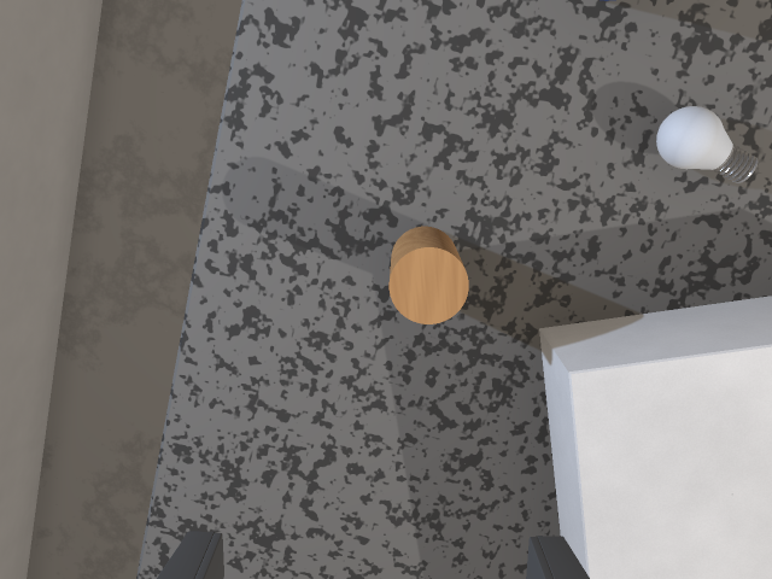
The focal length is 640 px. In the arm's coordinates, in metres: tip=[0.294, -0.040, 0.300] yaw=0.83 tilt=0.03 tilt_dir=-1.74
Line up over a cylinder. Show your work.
Cylinder: pixel (427, 276)
Going straight down, the gripper lands at: (391, 293)
Gap right in the image ~ 0.015 m
Gap up in the image ~ 0.022 m
Image right, in the arm's axes = (cos(yaw), sin(yaw)) = (cos(0.83), sin(0.83)) = (0.675, 0.738)
Image up, in the arm's axes = (-sin(yaw), cos(yaw)) = (-0.738, 0.675)
Move = gap right * image right + gap up * image up = 0.015 * (0.675, 0.738) + 0.022 * (-0.738, 0.675) = (-0.006, 0.026) m
Target = tip + move = (0.294, -0.040) + (-0.006, 0.026) = (0.288, -0.014) m
Distance to move = sqrt((-0.006)**2 + 0.026**2) = 0.027 m
Lined up before moving (within 0.02 m)? 0.027 >= 0.02, so no
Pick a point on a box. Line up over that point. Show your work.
Box: pixel (665, 440)
Going straight down, the gripper lands at: (391, 293)
Gap right in the image ~ 0.118 m
Gap up in the image ~ -0.047 m
Image right, in the arm's axes = (cos(yaw), sin(yaw)) = (cos(0.83), sin(0.83)) = (0.675, 0.738)
Image up, in the arm's axes = (-sin(yaw), cos(yaw)) = (-0.738, 0.675)
Move = gap right * image right + gap up * image up = 0.118 * (0.675, 0.738) + (-0.047) * (-0.738, 0.675) = (0.114, 0.055) m
Target = tip + move = (0.294, -0.040) + (0.114, 0.055) = (0.408, 0.015) m
Distance to move = sqrt(0.114**2 + 0.055**2) = 0.127 m
Lined up before moving (within 0.02 m)? 0.127 >= 0.02, so no
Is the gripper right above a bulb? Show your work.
Bulb: pixel (702, 145)
Going straight down, the gripper lands at: (391, 293)
Gap right in the image ~ 0.132 m
Gap up in the image ~ 0.075 m
Image right, in the arm's axes = (cos(yaw), sin(yaw)) = (cos(0.83), sin(0.83)) = (0.675, 0.738)
Image up, in the arm's axes = (-sin(yaw), cos(yaw)) = (-0.738, 0.675)
Move = gap right * image right + gap up * image up = 0.132 * (0.675, 0.738) + 0.075 * (-0.738, 0.675) = (0.034, 0.148) m
Target = tip + move = (0.294, -0.040) + (0.034, 0.148) = (0.328, 0.108) m
Distance to move = sqrt(0.034**2 + 0.148**2) = 0.152 m
Lined up (within 0.02 m)? 0.152 >= 0.02, so no
